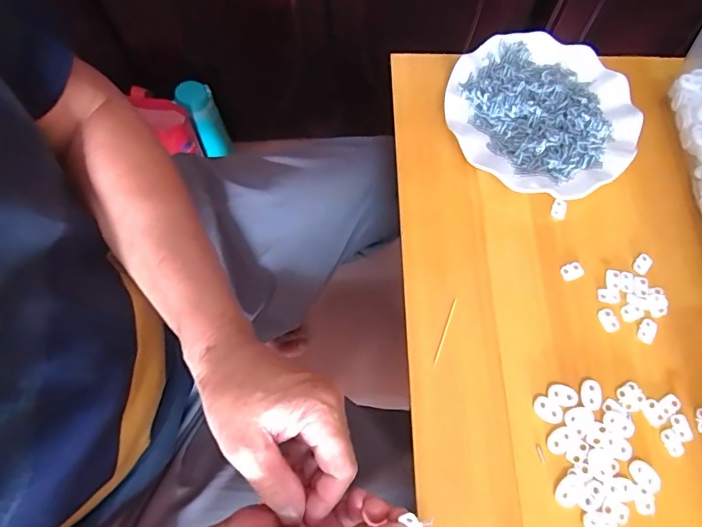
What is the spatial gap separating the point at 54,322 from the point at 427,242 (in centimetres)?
27.4

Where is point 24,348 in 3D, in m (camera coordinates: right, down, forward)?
(-0.184, 0.048, 0.276)

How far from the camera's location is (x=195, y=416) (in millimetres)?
420

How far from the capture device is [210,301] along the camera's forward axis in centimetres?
32.6

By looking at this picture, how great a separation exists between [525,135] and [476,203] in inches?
3.32

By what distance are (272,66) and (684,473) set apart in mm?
810

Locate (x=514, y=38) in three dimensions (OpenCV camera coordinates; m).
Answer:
(0.169, -0.231, 0.457)

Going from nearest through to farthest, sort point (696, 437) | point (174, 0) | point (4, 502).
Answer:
1. point (4, 502)
2. point (696, 437)
3. point (174, 0)

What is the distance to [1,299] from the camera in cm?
26.6

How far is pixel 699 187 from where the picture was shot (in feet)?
1.289

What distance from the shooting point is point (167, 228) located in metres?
0.343

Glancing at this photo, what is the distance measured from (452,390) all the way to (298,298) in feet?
0.887

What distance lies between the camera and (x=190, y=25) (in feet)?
2.468

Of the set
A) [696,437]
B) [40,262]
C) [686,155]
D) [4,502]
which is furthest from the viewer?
[686,155]

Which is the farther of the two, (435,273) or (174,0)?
(174,0)

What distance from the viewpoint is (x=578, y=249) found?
0.392 meters

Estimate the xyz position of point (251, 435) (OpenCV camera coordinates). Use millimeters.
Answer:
(-59, 103, 282)

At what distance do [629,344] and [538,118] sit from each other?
8.79 inches

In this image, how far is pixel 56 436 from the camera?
28.1 centimetres

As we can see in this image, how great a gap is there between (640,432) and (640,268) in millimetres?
141

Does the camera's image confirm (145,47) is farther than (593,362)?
Yes

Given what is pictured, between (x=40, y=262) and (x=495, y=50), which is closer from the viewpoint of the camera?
(x=40, y=262)

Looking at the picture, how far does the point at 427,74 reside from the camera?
1.521 ft
